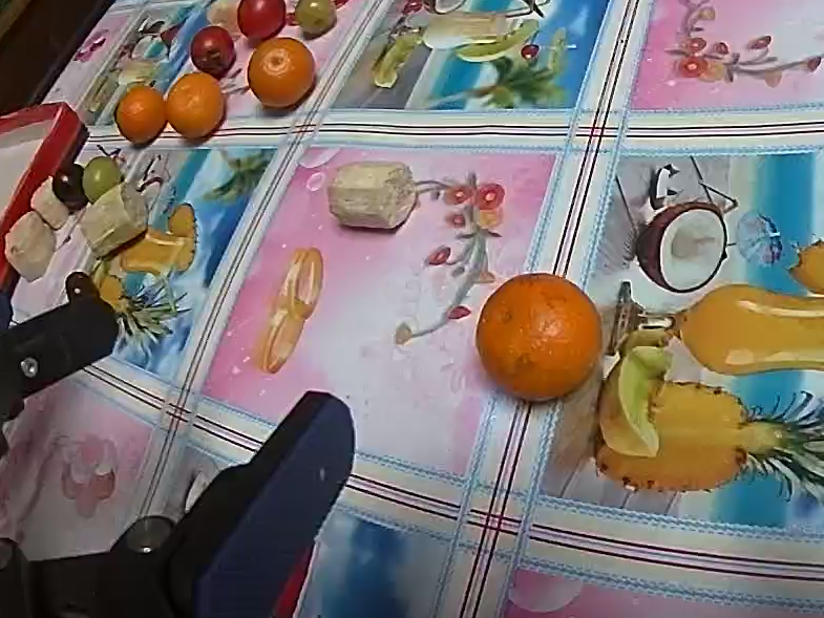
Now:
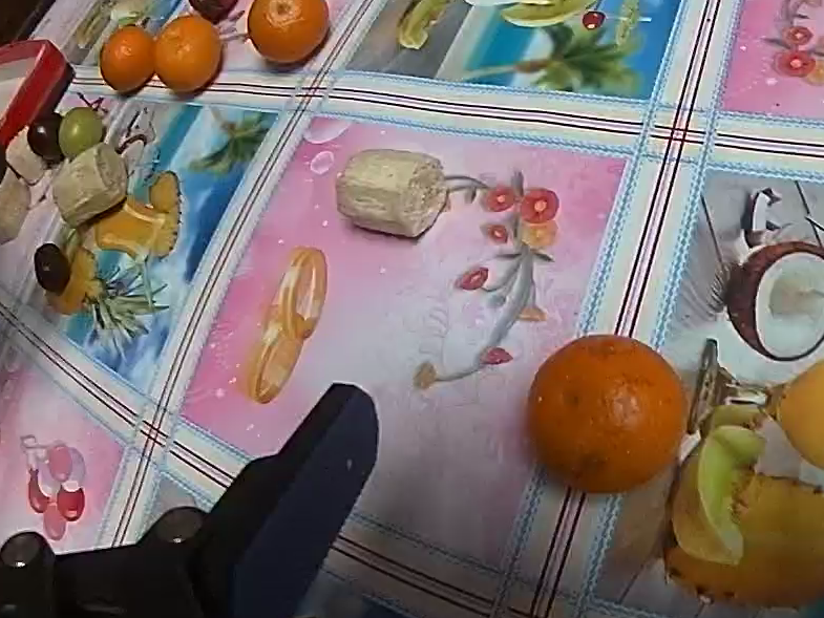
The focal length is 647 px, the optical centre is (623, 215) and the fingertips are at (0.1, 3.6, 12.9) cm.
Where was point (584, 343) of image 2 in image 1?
[517, 278]
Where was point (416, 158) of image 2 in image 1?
[389, 165]
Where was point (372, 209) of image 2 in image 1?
[356, 206]
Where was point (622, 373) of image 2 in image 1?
[543, 293]
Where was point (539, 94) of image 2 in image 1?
[487, 113]
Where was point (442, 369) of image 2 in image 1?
[416, 327]
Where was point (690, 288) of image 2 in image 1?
[608, 244]
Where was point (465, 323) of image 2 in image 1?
[434, 290]
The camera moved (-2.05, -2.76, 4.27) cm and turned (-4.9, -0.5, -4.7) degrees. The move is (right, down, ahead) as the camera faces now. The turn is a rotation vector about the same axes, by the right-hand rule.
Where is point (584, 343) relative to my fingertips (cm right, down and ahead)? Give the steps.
In image 1: (517, 278)
Lens distortion: small
With the camera's turn undone = (517, 278) rotated by (4.9, 0.5, 4.7) degrees = (521, 214)
Shift in y = 214 - 343 = -129 px
Pixels from centre = 214 - 215 = -1 px
Depth = (focal length * move down - pixels from centre * move ahead) / shift = (647 * (-2.76) - (-1) * 4.27) / (-129) = (-1785.72 - (-4.27)) / (-129) = -1781.45 / (-129) = 13.8 cm
Right of the camera = (x - centre x) * depth / focal length = (584 - 623) * 13.8 / 647 = -0.8 cm
Down from the camera = (y - centre y) * depth / focal length = (343 - 215) * 13.8 / 647 = 2.7 cm
Offset = (right, down, depth) - fingertips = (-0.8, 2.7, 13.8) - (0.1, 3.6, 12.9) = (-0.9, -0.9, 0.9) cm
Would the fingertips close on that exact spot? maybe
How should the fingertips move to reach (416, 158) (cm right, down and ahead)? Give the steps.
In image 1: (389, 165)
Lens distortion: small
With the camera's turn undone = (389, 165) rotated by (4.9, 0.5, 4.7) degrees = (400, 90)
Shift in y = 90 - 158 = -68 px
Pixels from centre = 90 - 215 = -125 px
Depth = (focal length * move down - pixels from centre * move ahead) / shift = (647 * (-2.76) - (-125) * 4.27) / (-68) = (-1785.72 - (-533.75)) / (-68) = -1251.97 / (-68) = 18.4 cm
Right of the camera ≈ -6.2 cm
Down from the camera ≈ -1.7 cm
Offset = (right, down, depth) - fingertips = (-6.2, -1.7, 18.4) - (0.1, 3.6, 12.9) = (-6.3, -5.3, 5.5) cm
Would the fingertips close on that exact spot? no
